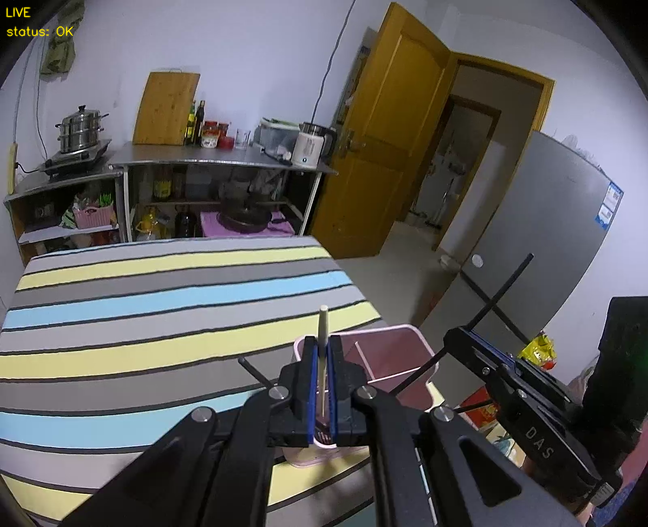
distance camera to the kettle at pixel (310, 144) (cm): 113
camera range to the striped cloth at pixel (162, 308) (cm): 34
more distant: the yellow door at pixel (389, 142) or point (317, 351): yellow door at pixel (389, 142)
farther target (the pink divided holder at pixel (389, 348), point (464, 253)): point (464, 253)
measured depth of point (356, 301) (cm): 50
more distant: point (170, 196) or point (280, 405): point (170, 196)
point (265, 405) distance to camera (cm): 7
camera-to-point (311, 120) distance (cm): 145
